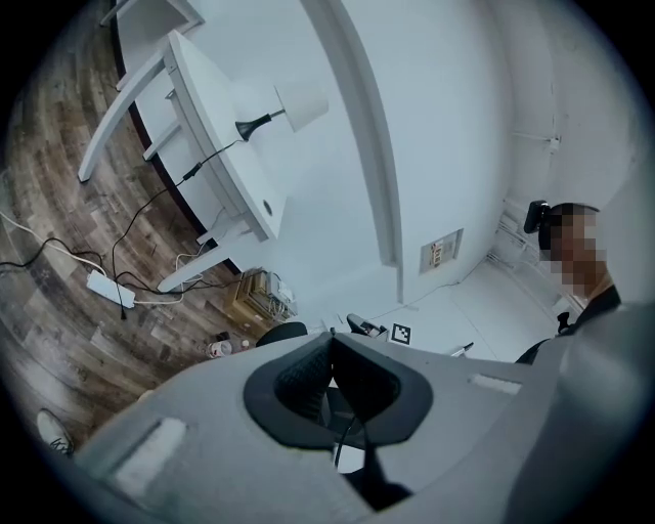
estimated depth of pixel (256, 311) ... 111.7 centimetres
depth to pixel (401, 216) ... 103.3 centimetres
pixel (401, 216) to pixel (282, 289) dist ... 105.8 centimetres
